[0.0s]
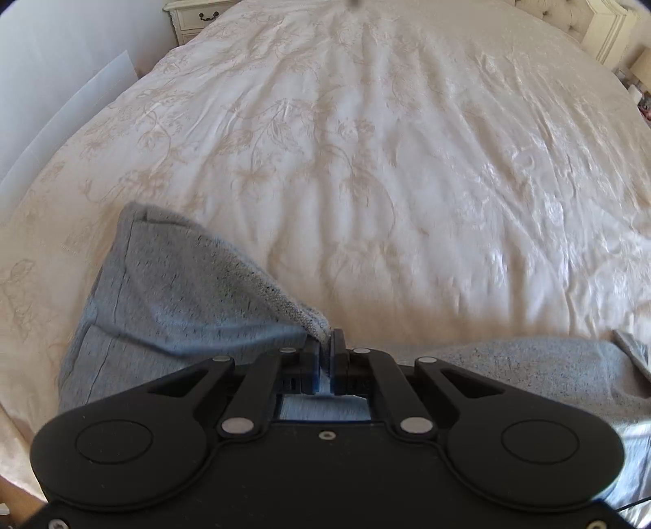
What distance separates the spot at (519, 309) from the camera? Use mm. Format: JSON {"value_mm": 322}
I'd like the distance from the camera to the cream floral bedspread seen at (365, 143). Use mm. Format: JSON {"value_mm": 416}
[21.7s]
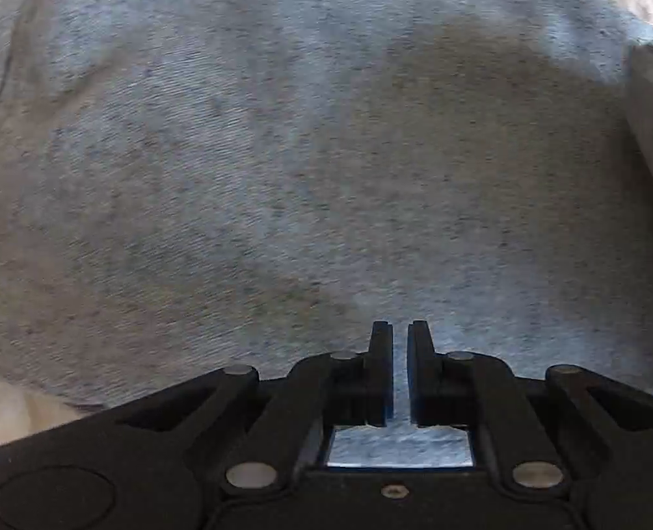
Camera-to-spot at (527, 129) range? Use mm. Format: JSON {"value_mm": 194}
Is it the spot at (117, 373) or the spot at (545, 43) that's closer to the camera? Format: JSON {"value": "spot at (117, 373)"}
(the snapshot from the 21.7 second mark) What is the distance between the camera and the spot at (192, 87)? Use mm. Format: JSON {"value_mm": 179}
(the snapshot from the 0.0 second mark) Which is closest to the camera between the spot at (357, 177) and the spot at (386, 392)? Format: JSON {"value": "spot at (386, 392)"}
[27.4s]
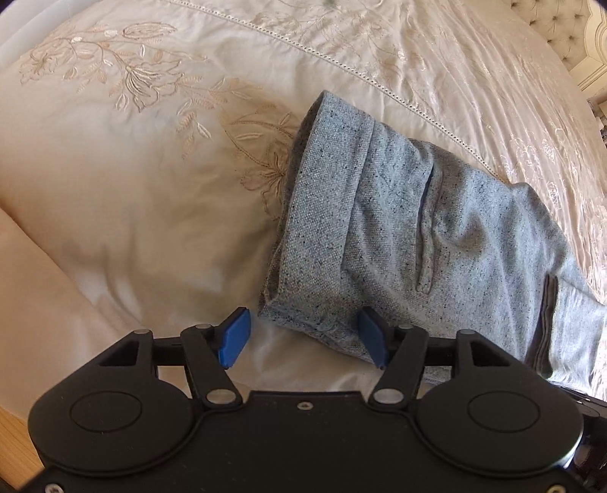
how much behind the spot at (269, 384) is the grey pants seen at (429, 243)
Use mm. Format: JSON {"value_mm": 31}
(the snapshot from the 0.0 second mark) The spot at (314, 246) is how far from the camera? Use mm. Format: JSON {"value_mm": 340}
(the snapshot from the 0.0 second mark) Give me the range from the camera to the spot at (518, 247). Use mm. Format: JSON {"value_mm": 360}
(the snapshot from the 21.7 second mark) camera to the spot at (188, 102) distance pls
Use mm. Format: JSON {"value_mm": 179}
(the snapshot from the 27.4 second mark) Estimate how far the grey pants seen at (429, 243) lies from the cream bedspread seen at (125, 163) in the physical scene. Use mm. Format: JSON {"value_mm": 213}
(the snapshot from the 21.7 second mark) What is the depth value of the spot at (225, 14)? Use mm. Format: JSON {"value_mm": 181}
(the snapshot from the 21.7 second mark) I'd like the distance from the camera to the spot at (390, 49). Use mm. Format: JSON {"value_mm": 190}
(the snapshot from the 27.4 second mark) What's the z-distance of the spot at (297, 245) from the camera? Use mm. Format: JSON {"value_mm": 147}
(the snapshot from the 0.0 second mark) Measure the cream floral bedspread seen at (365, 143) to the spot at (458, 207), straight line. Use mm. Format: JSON {"value_mm": 162}
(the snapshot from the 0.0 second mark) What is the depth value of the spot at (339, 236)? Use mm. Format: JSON {"value_mm": 348}
